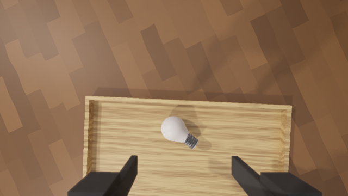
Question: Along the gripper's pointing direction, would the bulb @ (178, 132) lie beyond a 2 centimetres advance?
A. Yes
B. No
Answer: A.

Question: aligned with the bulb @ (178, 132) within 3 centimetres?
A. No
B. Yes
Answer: B.

